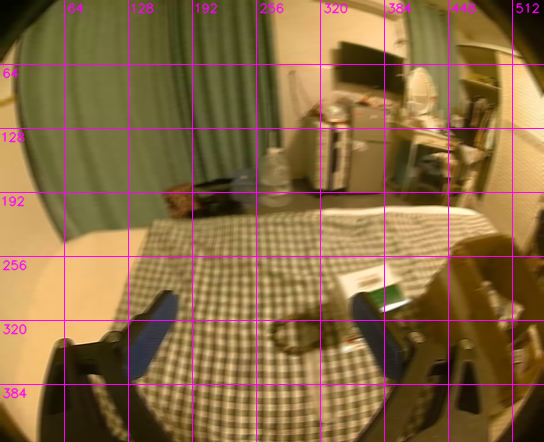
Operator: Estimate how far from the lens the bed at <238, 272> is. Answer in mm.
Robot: Around 368 mm
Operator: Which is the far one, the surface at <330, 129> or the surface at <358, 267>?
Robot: The surface at <330, 129>
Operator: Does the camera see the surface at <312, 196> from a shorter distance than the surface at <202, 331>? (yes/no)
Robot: No
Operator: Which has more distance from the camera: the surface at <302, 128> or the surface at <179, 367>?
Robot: The surface at <302, 128>
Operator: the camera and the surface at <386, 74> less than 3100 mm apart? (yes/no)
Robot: Yes
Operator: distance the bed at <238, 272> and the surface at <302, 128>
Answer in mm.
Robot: Around 1735 mm
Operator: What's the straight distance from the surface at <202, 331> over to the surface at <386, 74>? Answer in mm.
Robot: Around 2254 mm
